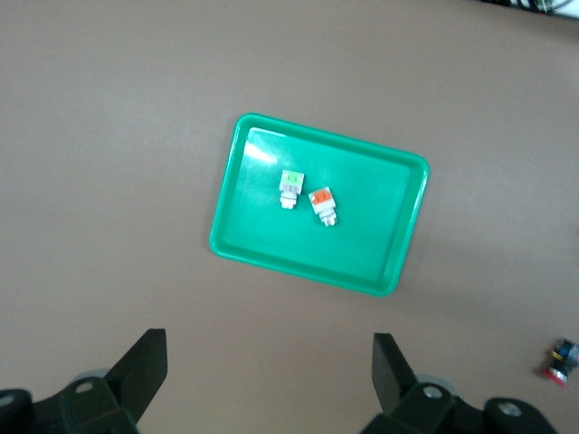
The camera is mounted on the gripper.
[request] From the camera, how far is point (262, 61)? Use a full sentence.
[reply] Point (262, 61) is at a depth of 598 mm.
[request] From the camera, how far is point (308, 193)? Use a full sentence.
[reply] Point (308, 193) is at a depth of 623 mm.
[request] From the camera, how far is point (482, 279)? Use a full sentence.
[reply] Point (482, 279) is at a depth of 637 mm.
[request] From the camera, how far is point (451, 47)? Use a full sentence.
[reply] Point (451, 47) is at a depth of 591 mm.
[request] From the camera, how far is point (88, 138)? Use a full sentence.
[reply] Point (88, 138) is at a depth of 617 mm.
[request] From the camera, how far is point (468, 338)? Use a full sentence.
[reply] Point (468, 338) is at a depth of 650 mm.
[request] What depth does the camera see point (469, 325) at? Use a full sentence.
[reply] Point (469, 325) is at a depth of 647 mm.
